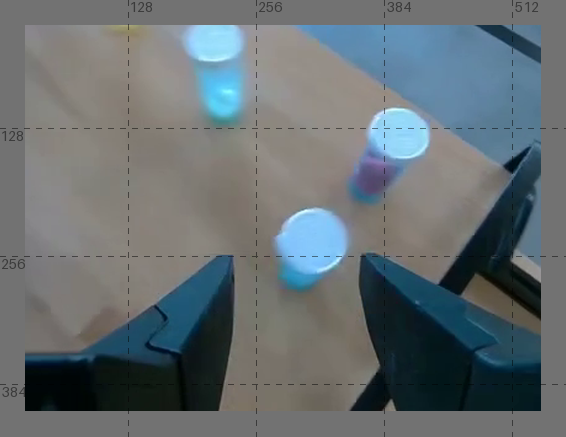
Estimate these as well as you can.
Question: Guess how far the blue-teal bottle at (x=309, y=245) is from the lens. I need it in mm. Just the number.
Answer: 166

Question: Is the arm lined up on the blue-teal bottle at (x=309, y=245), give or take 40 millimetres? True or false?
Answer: True.

